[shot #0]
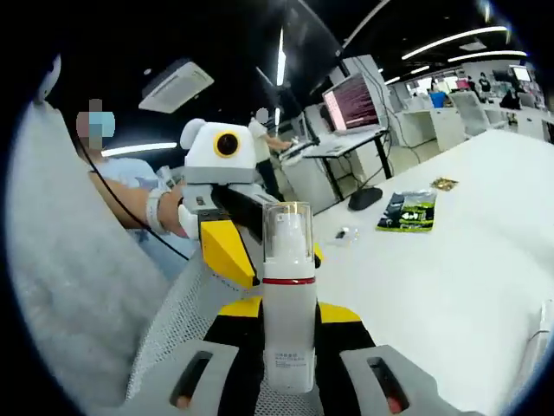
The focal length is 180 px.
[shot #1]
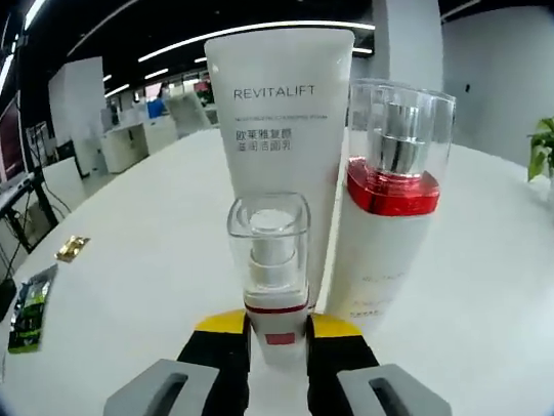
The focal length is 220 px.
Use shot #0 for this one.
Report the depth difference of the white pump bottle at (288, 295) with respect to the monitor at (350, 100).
approximately -0.516 m
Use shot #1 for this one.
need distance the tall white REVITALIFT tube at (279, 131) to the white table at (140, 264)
approximately 0.235 m
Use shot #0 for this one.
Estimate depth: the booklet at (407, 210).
approximately 0.316 m
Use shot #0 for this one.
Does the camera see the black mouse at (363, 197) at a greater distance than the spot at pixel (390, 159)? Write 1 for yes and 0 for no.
0
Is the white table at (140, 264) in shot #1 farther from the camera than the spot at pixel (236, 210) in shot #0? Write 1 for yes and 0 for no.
1
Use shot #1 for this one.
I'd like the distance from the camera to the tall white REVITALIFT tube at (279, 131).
approximately 0.078 m
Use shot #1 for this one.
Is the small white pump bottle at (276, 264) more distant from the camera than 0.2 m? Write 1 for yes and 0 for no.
0
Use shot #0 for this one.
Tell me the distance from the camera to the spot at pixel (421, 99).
approximately 1.845 m
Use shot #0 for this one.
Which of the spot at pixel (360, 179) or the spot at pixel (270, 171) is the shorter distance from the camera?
the spot at pixel (360, 179)
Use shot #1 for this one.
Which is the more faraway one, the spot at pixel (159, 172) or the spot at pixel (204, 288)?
the spot at pixel (159, 172)
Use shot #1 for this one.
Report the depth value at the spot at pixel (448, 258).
approximately 0.192 m
